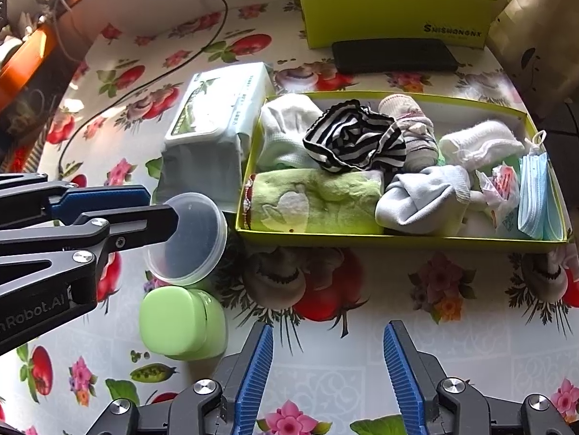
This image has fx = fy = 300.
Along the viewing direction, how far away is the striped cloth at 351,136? 22.9 cm.
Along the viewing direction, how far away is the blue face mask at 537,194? 19.9 cm.
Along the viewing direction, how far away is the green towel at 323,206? 22.8 cm.
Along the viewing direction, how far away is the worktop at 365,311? 22.8 cm.
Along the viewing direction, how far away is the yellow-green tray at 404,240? 21.7 cm.
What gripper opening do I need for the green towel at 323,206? 5.1 cm.
